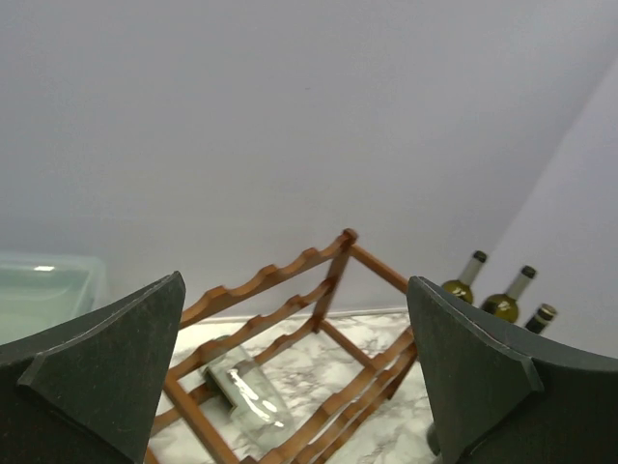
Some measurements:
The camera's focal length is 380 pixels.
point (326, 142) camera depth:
66.2 cm
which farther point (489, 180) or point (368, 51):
point (489, 180)
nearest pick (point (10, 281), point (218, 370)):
point (10, 281)
